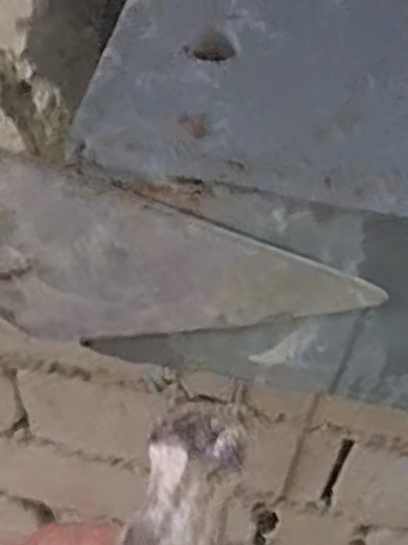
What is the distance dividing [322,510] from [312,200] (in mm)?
903

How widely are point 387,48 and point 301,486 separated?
829mm

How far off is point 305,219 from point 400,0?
5.20 inches

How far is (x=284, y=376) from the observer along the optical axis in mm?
354

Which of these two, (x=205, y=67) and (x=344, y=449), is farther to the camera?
(x=344, y=449)

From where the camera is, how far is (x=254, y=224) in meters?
0.277

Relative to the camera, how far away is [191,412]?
96.0 centimetres

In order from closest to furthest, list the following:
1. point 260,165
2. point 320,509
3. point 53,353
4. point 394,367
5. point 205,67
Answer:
point 260,165, point 205,67, point 394,367, point 53,353, point 320,509

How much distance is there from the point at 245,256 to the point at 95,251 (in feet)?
0.184

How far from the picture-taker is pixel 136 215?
0.283 meters

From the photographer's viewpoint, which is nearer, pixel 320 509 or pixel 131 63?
pixel 131 63

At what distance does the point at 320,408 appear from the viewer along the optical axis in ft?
2.978

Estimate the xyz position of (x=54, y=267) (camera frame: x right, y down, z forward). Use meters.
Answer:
(-0.057, -0.002, 0.312)

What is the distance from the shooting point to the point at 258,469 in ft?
3.379

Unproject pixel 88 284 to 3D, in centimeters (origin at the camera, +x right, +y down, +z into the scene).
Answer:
(-4.5, 0.4, 31.8)

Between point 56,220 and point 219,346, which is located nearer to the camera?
point 56,220

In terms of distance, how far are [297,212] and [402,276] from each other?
0.049 metres

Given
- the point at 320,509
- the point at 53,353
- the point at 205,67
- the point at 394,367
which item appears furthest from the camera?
the point at 320,509

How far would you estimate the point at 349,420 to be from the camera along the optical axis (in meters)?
0.913

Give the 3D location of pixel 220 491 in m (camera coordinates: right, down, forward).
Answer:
(0.022, 0.289, 1.118)

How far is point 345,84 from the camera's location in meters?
0.302

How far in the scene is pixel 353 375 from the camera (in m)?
0.344

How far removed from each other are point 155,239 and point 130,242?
0.010 m
